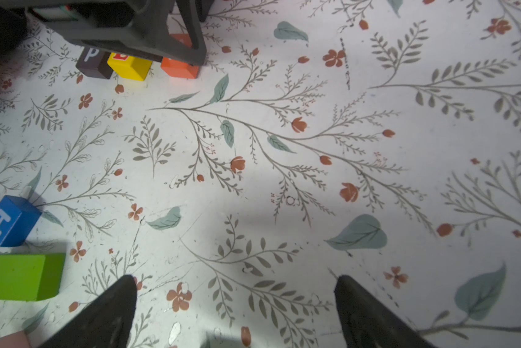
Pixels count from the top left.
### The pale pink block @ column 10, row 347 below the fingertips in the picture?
Yes.

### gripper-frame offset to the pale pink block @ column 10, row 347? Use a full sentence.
For the jaws to reach the pale pink block @ column 10, row 347, they need to travel 15.7 centimeters to the left, 7.7 centimeters down and 1.3 centimeters forward.

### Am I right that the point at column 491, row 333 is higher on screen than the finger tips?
No.

